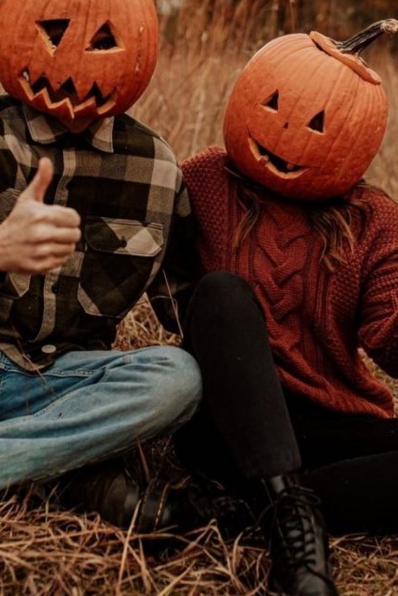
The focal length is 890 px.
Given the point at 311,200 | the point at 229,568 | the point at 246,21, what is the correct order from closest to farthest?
the point at 229,568
the point at 311,200
the point at 246,21

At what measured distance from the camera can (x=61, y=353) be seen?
2304 millimetres

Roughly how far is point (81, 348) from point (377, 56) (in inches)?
244

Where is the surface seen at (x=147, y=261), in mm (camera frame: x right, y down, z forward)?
(-136, -97, 2350)

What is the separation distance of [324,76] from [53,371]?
1025mm

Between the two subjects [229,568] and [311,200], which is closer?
[229,568]

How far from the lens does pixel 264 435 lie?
2034mm

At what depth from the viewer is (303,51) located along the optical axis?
2.32m

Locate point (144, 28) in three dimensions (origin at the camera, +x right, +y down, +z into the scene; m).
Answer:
(-0.14, -0.68, 2.20)

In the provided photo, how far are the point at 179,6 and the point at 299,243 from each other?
9.62 ft

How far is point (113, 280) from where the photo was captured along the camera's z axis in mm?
2319

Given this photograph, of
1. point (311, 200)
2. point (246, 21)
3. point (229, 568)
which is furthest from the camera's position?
point (246, 21)

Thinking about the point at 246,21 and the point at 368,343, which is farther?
the point at 246,21

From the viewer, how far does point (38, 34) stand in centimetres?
213

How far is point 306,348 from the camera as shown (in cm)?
240

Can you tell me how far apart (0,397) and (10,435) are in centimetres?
14

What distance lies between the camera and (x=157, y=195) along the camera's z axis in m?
2.36

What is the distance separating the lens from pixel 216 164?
8.21 ft

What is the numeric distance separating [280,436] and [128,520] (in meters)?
0.41

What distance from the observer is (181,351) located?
85.5 inches

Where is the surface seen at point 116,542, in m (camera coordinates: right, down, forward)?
(-0.19, 0.56, 2.07)
